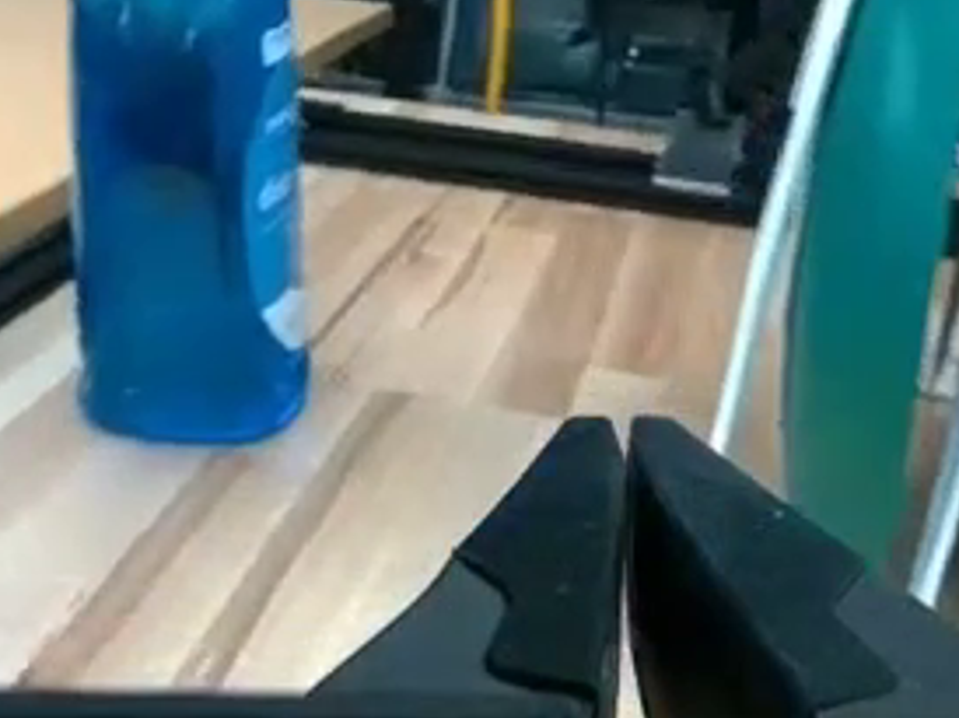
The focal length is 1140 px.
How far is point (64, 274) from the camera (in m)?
0.60
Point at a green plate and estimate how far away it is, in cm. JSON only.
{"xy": [880, 176], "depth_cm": 29.1}
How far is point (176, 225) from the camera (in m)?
0.43
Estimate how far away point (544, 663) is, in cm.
6.1
